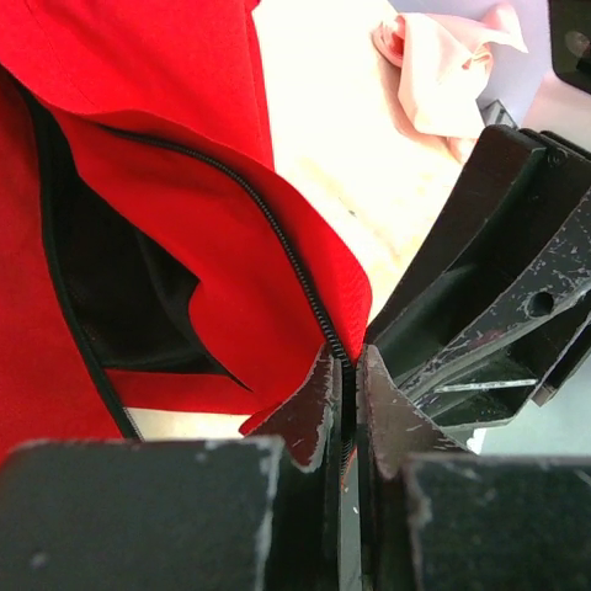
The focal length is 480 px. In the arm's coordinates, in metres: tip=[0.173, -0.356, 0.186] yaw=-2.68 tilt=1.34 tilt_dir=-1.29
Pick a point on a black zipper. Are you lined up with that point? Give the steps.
Black zipper: at (283, 246)
Spot straight below the gripper: (176, 422)
Error right in the picture: about -0.027 m (measured in the arm's xy plane; from this camera angle, the point appears right of the landing spot)
Error up in the picture: about 0.031 m
Picture right, in the arm's axes = (cos(yaw), sin(yaw)) = (cos(-2.68), sin(-2.68)) = (-0.895, -0.445)
Picture up, in the arm's axes = (-sin(yaw), cos(yaw)) = (0.445, -0.895)
Move = error right * picture right + error up * picture up = -0.027 * (-0.895, -0.445) + 0.031 * (0.445, -0.895) = (0.038, -0.016) m
Target = tip + move = (0.173, -0.356) + (0.038, -0.016) = (0.211, -0.372) m
Distance to move = sqrt(0.038^2 + (-0.016)^2) = 0.041 m
Lined up (within 0.02 m)? 0.041 >= 0.02, so no
